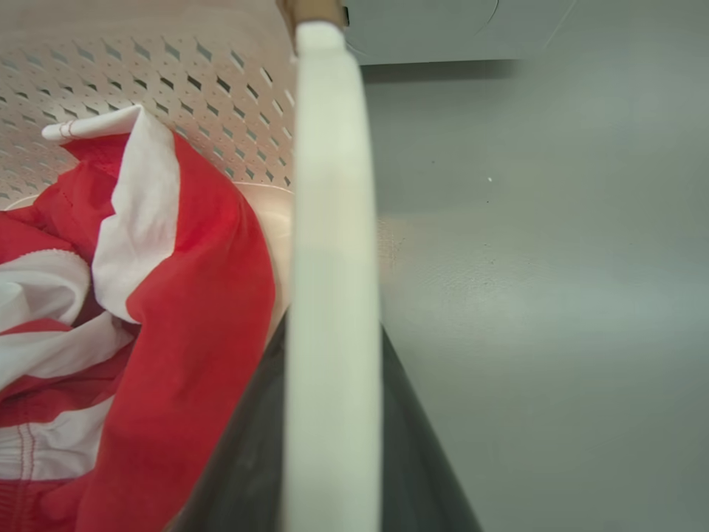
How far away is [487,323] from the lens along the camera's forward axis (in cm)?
19.5

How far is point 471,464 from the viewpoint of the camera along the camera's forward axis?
19.0cm

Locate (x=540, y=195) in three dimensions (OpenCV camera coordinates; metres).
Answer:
(0.097, -0.037, 0.198)

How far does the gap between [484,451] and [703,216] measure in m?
0.167

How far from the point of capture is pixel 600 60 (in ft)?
0.685

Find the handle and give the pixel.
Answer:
(329, 147)

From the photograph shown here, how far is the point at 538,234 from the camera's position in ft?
0.643

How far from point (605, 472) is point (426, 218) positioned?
0.528 ft

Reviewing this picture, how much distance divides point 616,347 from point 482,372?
0.221ft

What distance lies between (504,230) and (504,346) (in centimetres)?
6.1

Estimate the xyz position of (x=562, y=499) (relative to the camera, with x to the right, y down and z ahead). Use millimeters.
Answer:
(108, 122, 182)

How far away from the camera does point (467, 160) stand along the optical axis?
20.4cm

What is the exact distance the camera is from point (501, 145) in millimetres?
203

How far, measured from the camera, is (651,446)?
0.587 ft

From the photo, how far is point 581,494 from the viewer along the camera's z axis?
0.595 feet
